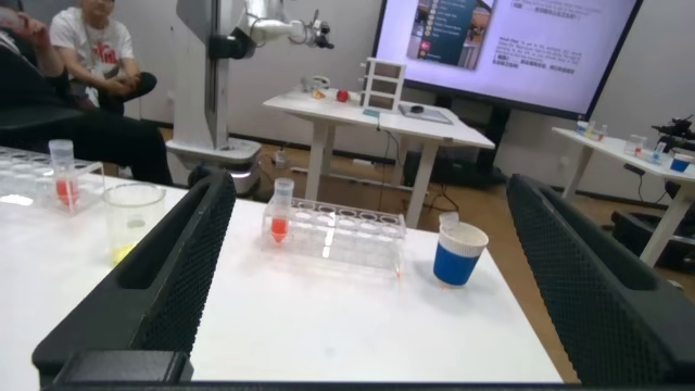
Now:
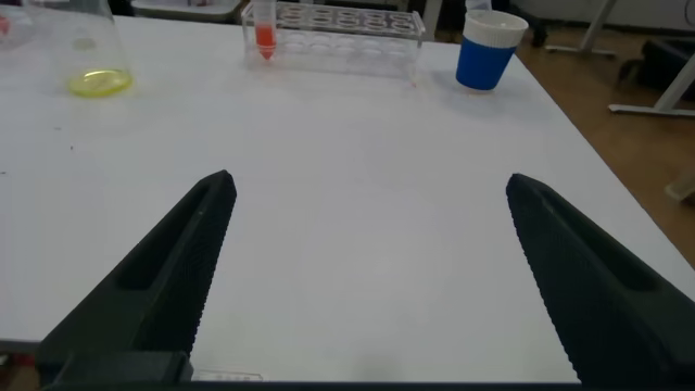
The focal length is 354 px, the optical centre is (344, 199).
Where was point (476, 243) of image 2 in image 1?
out of view
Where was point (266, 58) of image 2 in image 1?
[277, 242]
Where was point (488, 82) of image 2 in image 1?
[459, 280]
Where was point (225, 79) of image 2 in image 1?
[241, 258]
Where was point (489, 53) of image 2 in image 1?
[459, 260]
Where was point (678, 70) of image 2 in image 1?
[646, 240]
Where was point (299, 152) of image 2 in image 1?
[294, 341]
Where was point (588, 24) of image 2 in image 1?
[562, 189]
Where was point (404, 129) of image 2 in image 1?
[386, 322]
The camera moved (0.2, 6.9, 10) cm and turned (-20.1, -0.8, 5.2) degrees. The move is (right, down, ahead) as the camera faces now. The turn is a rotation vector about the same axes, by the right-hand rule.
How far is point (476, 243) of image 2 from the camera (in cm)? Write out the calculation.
Same point in image 1: out of view, so can't triangulate
Depth by eye ≈ 29.7 cm
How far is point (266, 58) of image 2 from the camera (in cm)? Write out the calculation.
Same point in image 1: (277, 242)
Lens distortion: small
With the camera's turn undone = (277, 242) rotated by (20.1, 0.8, -5.2) degrees = (280, 122)
Shift in y = 122 − 58 = 64 px
Pixels from centre = 122 − 199 = -77 px
Depth = (focal length × move down − pixels from centre × move ahead) / shift = (354 × 6.9 − (-77) × 10) / 64 = (2442.6 − (-770)) / 64 = 3212.6 / 64 = 50.2 cm
